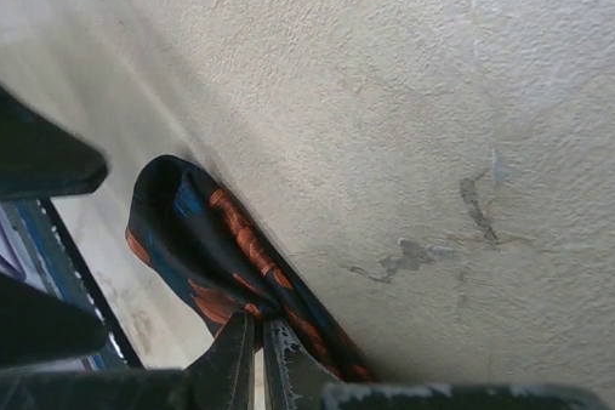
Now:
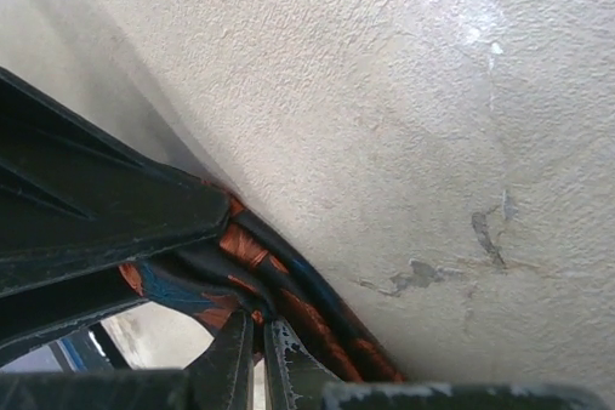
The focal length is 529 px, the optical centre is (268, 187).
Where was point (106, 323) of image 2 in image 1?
[123, 323]
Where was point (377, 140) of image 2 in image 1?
[361, 103]
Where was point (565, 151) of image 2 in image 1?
[557, 96]
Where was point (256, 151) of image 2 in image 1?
[248, 127]
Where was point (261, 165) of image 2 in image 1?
[253, 143]
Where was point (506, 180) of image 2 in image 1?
[494, 137]
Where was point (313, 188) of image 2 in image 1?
[302, 164]
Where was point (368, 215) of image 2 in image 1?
[355, 190]
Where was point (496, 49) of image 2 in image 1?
out of view
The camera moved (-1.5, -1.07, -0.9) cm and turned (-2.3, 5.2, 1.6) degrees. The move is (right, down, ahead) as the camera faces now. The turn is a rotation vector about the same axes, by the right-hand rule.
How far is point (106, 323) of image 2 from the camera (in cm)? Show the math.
In image 1: (123, 323)
Lens distortion: small
Corrected for the turn = (123, 323) rotated by (2.3, -5.2, -1.6) degrees = (75, 309)
Parallax in x = 75 - 106 = -31 px
Pixels from centre = 75 - 268 = -193 px
Depth = (focal length × move right - pixels from centre × move ahead) / parallax = (529 × (-1.5) - (-193) × (-0.9)) / (-31) = (-793.5 - 173.7) / (-31) = -967.2 / (-31) = 31.2 cm
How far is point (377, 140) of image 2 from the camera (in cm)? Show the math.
In image 1: (361, 103)
Lens distortion: small
Corrected for the turn = (361, 103) rotated by (2.3, -5.2, -1.6) degrees = (310, 80)
Parallax in x = 310 - 377 = -67 px
Pixels from centre = 310 - 268 = 42 px
Depth = (focal length × move right - pixels from centre × move ahead) / parallax = (529 × (-1.5) - 42 × (-0.9)) / (-67) = (-793.5 - (-37.8)) / (-67) = -755.7 / (-67) = 11.3 cm
